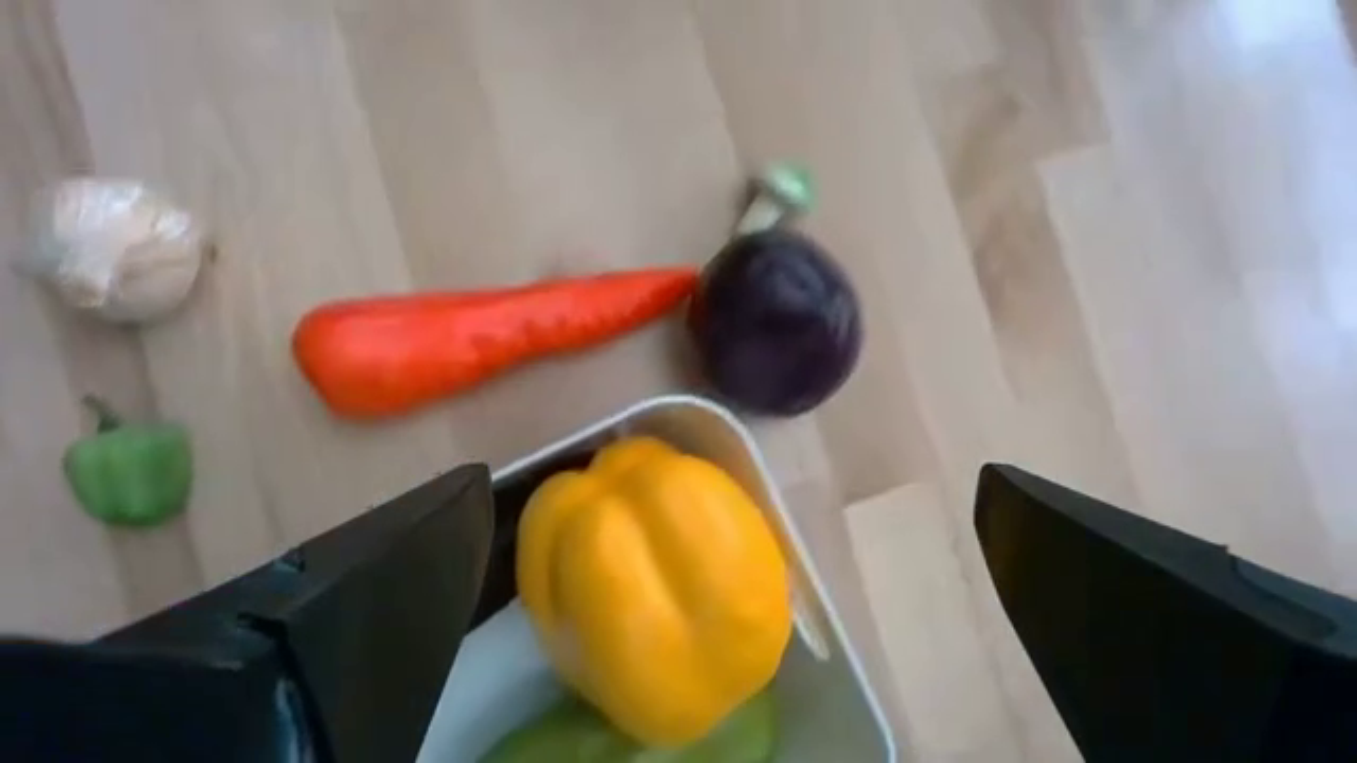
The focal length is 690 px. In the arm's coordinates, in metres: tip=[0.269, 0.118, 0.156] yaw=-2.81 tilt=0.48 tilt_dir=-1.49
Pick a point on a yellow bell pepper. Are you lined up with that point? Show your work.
Yellow bell pepper: at (651, 588)
Where the gripper would land: (679, 481)
Error right in the image ≈ -0.008 m
Error up in the image ≈ -0.028 m
Image right, in the arm's axes = (cos(yaw), sin(yaw)) = (cos(-2.81), sin(-2.81)) = (-0.946, -0.326)
Image up, in the arm's axes = (-sin(yaw), cos(yaw)) = (0.326, -0.946)
Move = error right × image right + error up × image up = -0.008 × (-0.946, -0.326) + (-0.028) × (0.326, -0.946) = (-0.002, 0.029) m
Goal = tip + move = (0.269, 0.118) + (-0.002, 0.029) = (0.267, 0.147) m
Length of the move = √((-0.002)² + 0.029²) = 0.029 m
Lined up (within 0.02 m)? 0.029 ≥ 0.02, so no
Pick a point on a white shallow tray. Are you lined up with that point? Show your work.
White shallow tray: at (825, 700)
Where the gripper would land: (679, 481)
Error right in the image ≈ 0.055 m
Error up in the image ≈ -0.075 m
Image right, in the arm's axes = (cos(yaw), sin(yaw)) = (cos(-2.81), sin(-2.81)) = (-0.946, -0.326)
Image up, in the arm's axes = (-sin(yaw), cos(yaw)) = (0.326, -0.946)
Move = error right × image right + error up × image up = 0.055 × (-0.946, -0.326) + (-0.075) × (0.326, -0.946) = (-0.076, 0.053) m
Goal = tip + move = (0.269, 0.118) + (-0.076, 0.053) = (0.193, 0.171) m
Length of the move = √((-0.076)² + 0.053²) = 0.093 m
Lined up (within 0.02 m)? 0.093 ≥ 0.02, so no
